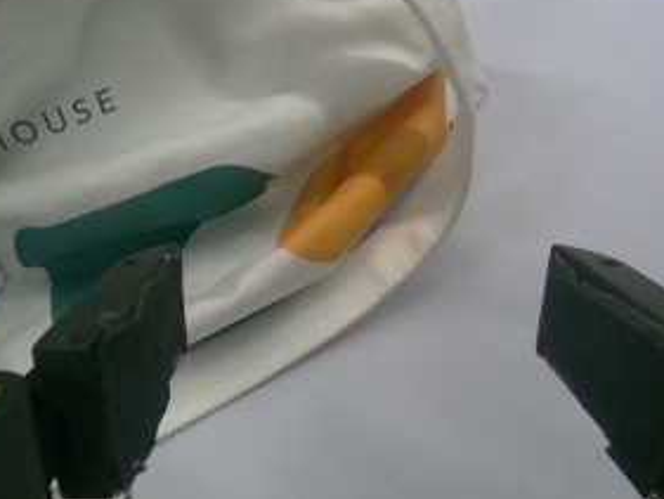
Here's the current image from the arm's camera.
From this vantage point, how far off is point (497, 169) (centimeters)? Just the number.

22.2

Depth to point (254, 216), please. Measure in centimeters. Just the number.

19.8

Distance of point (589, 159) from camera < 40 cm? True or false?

true

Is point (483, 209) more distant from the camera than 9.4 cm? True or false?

true

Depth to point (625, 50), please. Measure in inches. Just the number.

10.2

